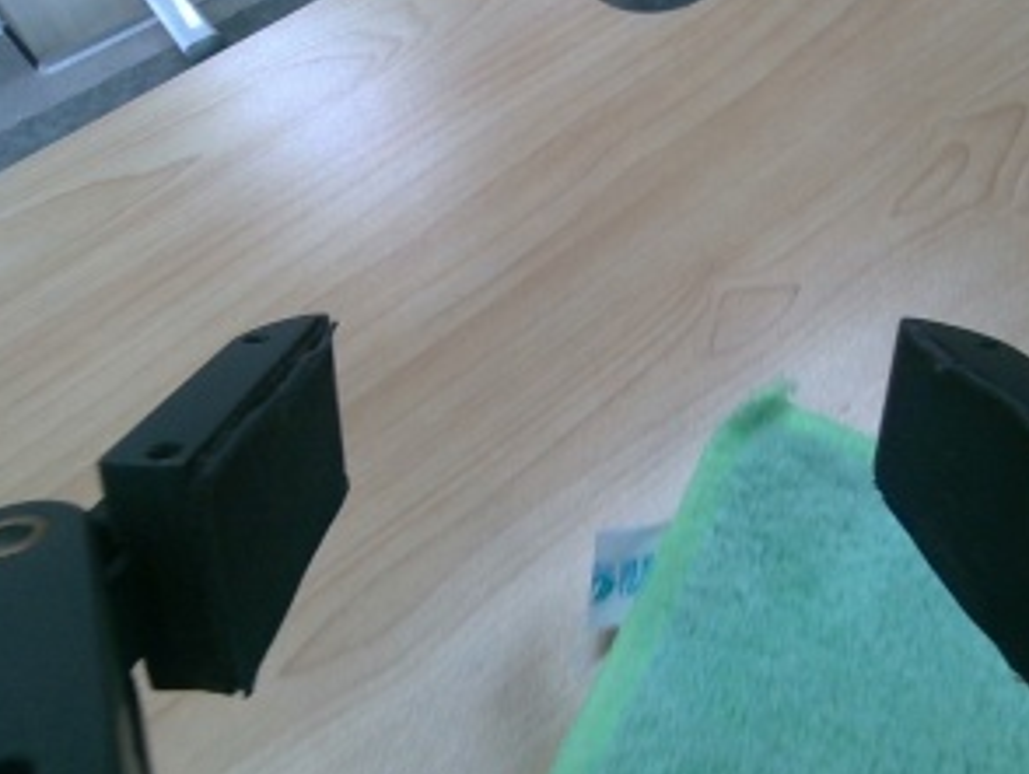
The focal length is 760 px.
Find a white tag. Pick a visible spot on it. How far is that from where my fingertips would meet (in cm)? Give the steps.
Where the fingertips would meet: pixel (628, 425), depth ≈ 11.4 cm
White tag: pixel (621, 544), depth ≈ 17.2 cm
Ahead = object depth - fingertip depth = 17.2 - 11.4 = 5.8 cm
Right of the fingertips ≈ 0.3 cm
Down from the fingertips ≈ 3.1 cm
Distance = sqrt(ahead^2 + right^2 + down^2) = sqrt(5.8^2 + 0.3^2 + 3.1^2) = 6.6 cm
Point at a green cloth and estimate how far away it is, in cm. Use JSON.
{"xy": [803, 674], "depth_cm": 15.4}
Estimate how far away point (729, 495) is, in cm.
17.5
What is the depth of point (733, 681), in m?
0.154
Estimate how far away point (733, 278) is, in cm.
20.6
